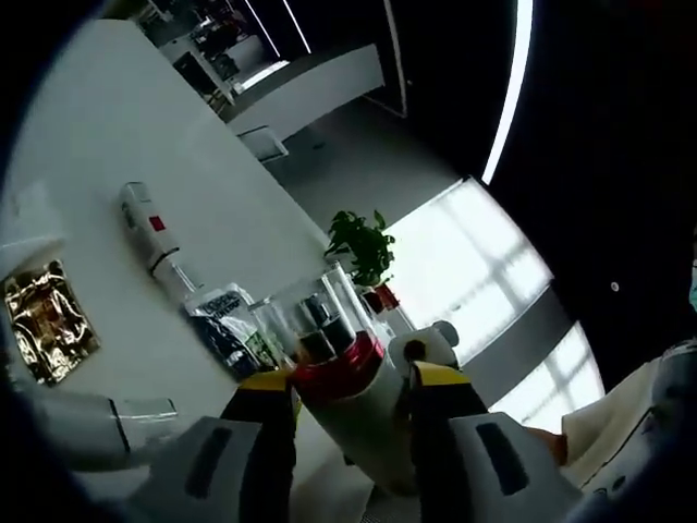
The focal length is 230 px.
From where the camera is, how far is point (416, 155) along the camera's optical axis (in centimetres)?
284.3

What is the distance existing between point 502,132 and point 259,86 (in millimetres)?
2732

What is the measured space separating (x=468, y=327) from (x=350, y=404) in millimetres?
2540

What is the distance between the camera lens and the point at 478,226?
247.6 centimetres

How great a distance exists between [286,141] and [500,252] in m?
3.485

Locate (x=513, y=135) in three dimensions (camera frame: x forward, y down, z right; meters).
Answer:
(1.774, -1.363, 1.738)

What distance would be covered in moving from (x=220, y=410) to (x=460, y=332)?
8.254 feet

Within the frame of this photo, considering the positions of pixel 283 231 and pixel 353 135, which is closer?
pixel 283 231

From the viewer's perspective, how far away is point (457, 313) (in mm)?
2273

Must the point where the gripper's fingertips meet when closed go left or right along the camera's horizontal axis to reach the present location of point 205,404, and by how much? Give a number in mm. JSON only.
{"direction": "left", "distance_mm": 106}

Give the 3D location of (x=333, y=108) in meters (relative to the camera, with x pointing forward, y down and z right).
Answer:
(2.586, -2.040, -0.269)

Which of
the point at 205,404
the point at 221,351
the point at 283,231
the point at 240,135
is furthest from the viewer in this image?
the point at 240,135

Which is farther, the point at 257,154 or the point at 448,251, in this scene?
the point at 448,251

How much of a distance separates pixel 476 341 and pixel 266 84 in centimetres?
383.8

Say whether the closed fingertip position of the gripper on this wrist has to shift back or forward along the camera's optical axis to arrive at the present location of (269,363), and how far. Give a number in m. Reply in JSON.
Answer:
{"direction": "forward", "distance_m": 0.095}

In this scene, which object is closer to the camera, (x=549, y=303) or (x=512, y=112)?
(x=512, y=112)

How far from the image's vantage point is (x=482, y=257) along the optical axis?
93.27 inches

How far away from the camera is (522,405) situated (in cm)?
169.7

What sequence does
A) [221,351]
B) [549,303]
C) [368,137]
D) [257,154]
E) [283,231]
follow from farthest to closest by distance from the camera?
[368,137]
[549,303]
[257,154]
[283,231]
[221,351]

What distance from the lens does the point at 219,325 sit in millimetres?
186

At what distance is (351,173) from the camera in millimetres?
2908

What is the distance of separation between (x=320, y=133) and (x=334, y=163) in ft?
2.385

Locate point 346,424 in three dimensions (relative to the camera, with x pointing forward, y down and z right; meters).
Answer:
(0.090, 0.078, -0.003)

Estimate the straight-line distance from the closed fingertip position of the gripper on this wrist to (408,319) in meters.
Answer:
2.386

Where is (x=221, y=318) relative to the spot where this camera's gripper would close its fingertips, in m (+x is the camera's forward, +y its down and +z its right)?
(0.070, 0.006, -0.128)

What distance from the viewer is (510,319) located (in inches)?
82.73

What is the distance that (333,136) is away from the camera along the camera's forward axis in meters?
3.132
